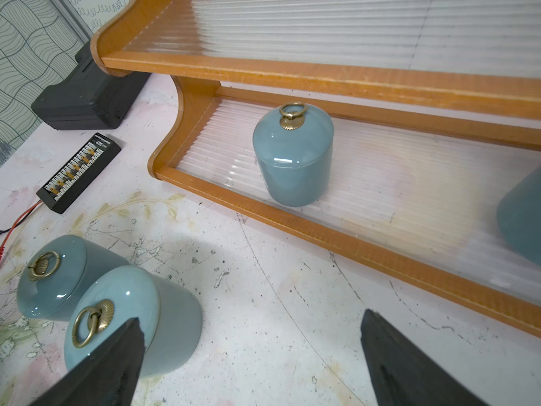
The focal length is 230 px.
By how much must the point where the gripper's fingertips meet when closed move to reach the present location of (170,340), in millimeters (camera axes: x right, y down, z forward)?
(-76, 58, 88)

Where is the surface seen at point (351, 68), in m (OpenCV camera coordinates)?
(0.047, -0.075, 0.138)

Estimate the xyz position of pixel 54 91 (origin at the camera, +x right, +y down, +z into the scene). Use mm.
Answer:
(-439, -211, 417)

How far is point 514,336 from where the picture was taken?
0.199 metres

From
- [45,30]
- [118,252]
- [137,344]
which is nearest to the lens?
[137,344]

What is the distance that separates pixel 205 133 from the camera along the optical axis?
36.0 centimetres

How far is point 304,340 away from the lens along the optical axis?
8.54 inches

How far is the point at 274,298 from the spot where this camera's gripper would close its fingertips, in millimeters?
149

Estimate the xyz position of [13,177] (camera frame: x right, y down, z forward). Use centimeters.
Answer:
(-53.3, -4.9, 42.0)

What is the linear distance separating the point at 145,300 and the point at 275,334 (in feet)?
0.407

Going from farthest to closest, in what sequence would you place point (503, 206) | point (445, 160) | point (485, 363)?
1. point (445, 160)
2. point (503, 206)
3. point (485, 363)

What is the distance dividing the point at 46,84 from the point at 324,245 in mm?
772

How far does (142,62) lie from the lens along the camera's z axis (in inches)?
7.60

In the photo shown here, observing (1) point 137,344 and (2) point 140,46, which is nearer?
(1) point 137,344

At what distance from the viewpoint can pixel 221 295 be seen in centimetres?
24.8

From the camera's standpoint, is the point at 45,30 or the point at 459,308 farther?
the point at 45,30

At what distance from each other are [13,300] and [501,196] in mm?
605

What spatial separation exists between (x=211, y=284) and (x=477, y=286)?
24.0cm

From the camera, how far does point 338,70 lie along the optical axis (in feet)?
0.456

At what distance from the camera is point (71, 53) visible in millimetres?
570

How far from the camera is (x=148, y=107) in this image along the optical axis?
441mm

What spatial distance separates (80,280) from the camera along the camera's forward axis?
0.201 meters

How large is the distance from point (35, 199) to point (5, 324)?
0.663 ft

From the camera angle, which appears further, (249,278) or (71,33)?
(71,33)

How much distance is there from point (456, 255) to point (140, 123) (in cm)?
50.7

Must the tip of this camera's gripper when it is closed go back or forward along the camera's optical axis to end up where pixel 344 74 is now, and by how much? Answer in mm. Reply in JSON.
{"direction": "forward", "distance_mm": 40}

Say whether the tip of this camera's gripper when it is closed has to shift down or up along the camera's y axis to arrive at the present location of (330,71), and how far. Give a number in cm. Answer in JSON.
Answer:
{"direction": "up", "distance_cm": 12.3}
